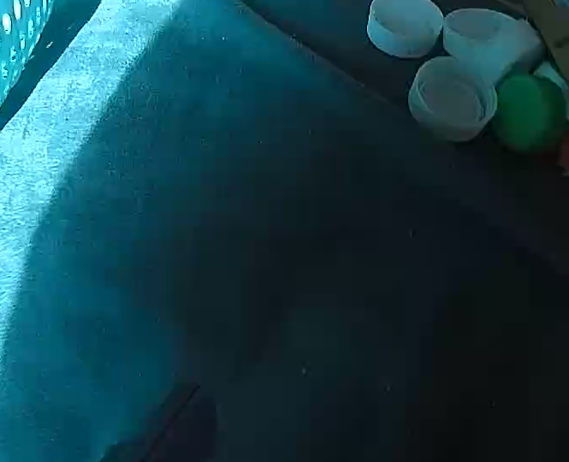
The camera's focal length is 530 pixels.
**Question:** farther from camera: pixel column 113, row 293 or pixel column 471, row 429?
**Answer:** pixel column 113, row 293

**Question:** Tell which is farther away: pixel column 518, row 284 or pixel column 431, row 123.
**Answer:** pixel column 431, row 123

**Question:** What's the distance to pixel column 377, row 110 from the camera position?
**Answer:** around 176 mm

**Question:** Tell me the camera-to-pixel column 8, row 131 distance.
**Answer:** around 190 mm

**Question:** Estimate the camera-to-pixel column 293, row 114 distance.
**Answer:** around 182 mm

